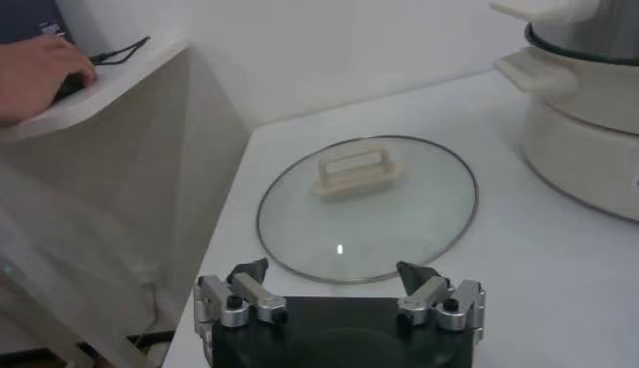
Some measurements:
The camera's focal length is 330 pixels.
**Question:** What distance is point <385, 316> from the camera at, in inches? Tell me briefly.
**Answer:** In this image, the depth of point <385, 316> is roughly 5.9 inches.

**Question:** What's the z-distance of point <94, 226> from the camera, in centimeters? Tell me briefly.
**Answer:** Seen from the camera, point <94, 226> lies at a depth of 88.4 centimeters.

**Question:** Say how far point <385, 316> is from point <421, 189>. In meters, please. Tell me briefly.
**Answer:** Point <385, 316> and point <421, 189> are 0.277 meters apart.

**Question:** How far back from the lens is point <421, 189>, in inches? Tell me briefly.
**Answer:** The estimated depth of point <421, 189> from the camera is 15.9 inches.

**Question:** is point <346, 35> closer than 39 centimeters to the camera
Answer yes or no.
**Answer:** No

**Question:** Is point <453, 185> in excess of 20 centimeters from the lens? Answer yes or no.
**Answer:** Yes

